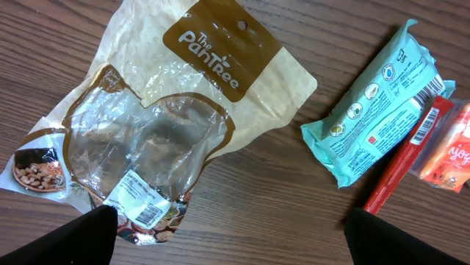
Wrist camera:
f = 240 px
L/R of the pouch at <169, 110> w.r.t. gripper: Left
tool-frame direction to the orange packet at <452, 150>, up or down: Down
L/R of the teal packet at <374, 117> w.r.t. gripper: Right
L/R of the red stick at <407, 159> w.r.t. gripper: Right
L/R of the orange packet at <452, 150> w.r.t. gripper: Right
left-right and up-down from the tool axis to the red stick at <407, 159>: Right 15.4 centimetres, then down 3.8 centimetres
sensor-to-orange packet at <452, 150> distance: 20.4 centimetres
